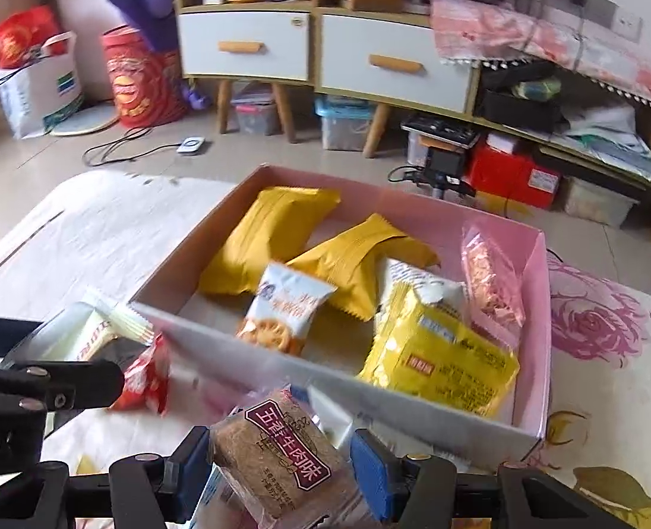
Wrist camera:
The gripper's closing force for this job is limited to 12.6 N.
Prompt: What depth does the camera see the spot at column 164, row 493 at?
Response: Measured from the camera, the spot at column 164, row 493 is 7.8 cm away.

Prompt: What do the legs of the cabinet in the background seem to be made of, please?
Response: They seem to be made of wood.

Prompt: How far does the camera sit from the spot located at column 288, row 458?
Response: As far as I can tell, the spot located at column 288, row 458 is 12.3 cm from the camera.

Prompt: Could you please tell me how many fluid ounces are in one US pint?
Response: 16 US fluid ounces

Prompt: The small red packet located at column 145, row 379 closer than 10 cm to the lens? Reply YES or NO.
Response: NO

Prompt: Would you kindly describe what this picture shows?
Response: A robot gripper is at a wrapped snack beside an open pink box of assorted packets on a covered table, with a cabinet and storage boxes behind.

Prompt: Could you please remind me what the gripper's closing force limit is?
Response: 12.6 N

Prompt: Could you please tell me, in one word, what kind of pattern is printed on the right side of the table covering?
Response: Floral

Prompt: How far does the spot located at column 288, row 458 sit from the small red packet located at column 145, row 379?
Response: A straight line from the small red packet located at column 145, row 379 to the spot located at column 288, row 458 would be 14.5 cm long.

